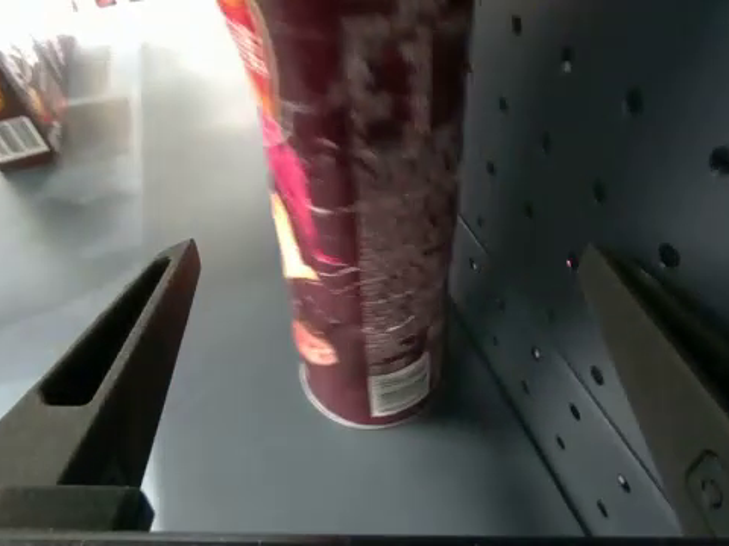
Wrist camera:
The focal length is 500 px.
(1) Tell me the distance from the camera to pixel (658, 217). (in centimeters) Tell me briefly.
Solution: Around 11.2cm.
(2) Tell me the distance from the camera to pixel (353, 352). (in centimeters) Tell me briefly.
Solution: Around 16.7cm.
(3) Tell me the distance from the camera to pixel (233, 455). (in centimeters) Tell me briefly.
Solution: Around 22.8cm.
(4) Tell me the distance from the camera to pixel (40, 213). (in centimeters) Tell me briefly.
Solution: Around 34.1cm.
(5) Tell me the distance from the camera to pixel (214, 290). (in centimeters) Tell me briefly.
Solution: Around 29.4cm.
(6) Tell me the distance from the camera to pixel (22, 293). (in centimeters) Tell me briefly.
Solution: Around 29.6cm.
